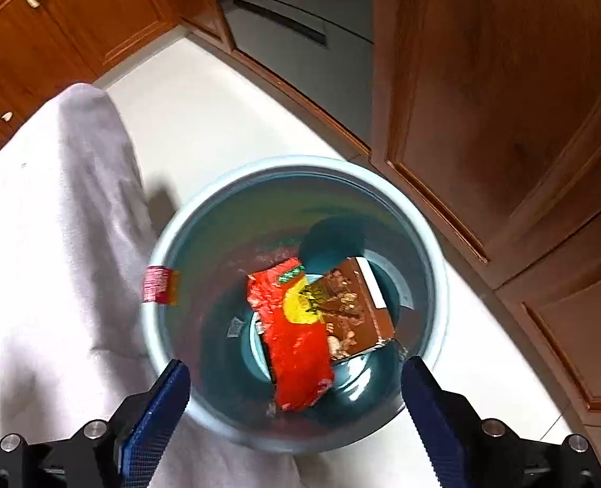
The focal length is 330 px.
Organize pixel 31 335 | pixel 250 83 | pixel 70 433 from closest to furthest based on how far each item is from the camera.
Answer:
pixel 70 433 → pixel 31 335 → pixel 250 83

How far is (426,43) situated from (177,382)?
426 millimetres

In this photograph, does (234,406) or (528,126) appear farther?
(528,126)

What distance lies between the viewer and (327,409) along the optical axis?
0.902 ft

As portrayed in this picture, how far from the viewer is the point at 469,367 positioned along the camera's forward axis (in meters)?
0.569

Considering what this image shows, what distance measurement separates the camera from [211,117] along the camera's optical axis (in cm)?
94.6

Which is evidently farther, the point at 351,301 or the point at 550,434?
the point at 550,434

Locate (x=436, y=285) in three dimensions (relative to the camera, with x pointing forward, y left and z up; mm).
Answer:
(222, -99, -29)

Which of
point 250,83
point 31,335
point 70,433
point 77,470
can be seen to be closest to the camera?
point 77,470

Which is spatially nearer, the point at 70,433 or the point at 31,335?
the point at 70,433

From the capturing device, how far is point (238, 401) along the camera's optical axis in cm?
26.8

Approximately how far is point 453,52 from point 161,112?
0.994 metres

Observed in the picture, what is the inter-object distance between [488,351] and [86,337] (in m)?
0.686

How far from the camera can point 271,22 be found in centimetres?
60.2

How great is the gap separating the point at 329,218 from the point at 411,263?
0.339ft

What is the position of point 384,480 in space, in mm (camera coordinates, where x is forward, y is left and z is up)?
(501, -168, -458)

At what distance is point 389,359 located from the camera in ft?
1.042

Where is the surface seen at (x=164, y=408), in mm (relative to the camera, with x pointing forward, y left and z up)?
(82, 41, -48)

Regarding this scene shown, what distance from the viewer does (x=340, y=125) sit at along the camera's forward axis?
701 millimetres

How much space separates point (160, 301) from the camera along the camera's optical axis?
24.3cm

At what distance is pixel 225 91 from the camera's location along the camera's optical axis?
98.9cm

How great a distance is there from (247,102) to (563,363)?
3.453 ft

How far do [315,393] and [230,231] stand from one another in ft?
0.592
